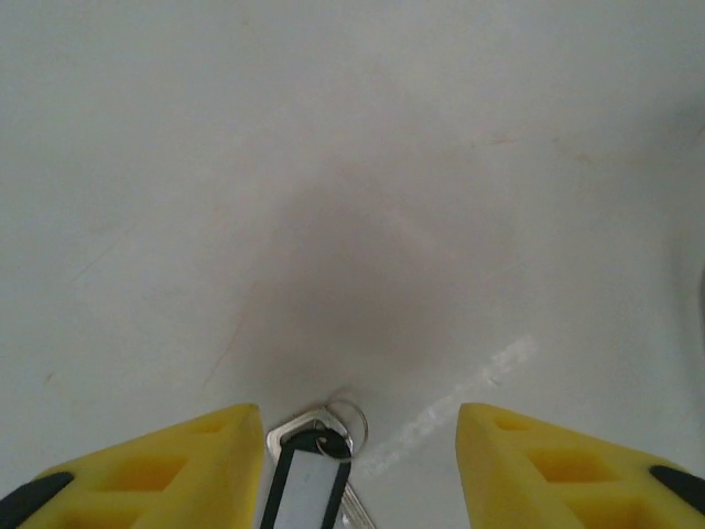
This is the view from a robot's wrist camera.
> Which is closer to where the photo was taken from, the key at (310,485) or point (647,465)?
point (647,465)
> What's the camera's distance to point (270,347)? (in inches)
5.1
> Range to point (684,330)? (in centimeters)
13.6
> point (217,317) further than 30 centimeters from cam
nope
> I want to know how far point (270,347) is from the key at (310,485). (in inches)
1.8
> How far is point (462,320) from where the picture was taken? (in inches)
5.2
